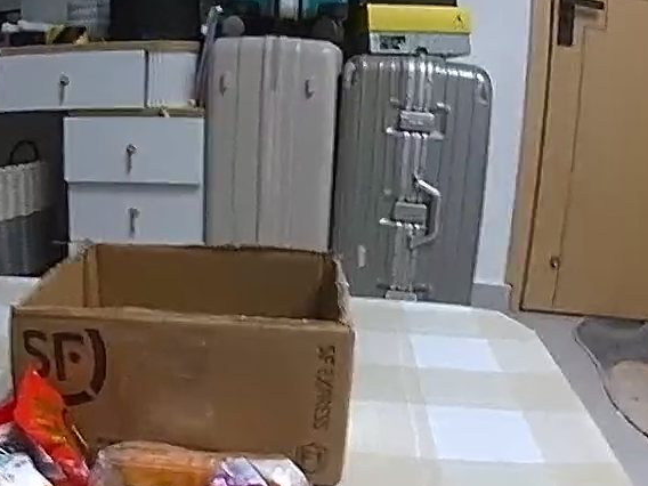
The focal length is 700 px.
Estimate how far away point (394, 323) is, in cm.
75.4
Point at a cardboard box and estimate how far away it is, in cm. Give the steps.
Location: (200, 347)
Opposite edges: (10, 342), (351, 372)
Size in pixels = √((351 − 10)² + (372 − 342)²) = 342 px
Physical size ≈ 21.4 cm
Distance from the camera = focal length × physical size / size in pixels = 700 × 21.4 / 342 = 43.8 cm
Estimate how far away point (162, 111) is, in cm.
203.5
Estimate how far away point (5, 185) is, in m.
2.14
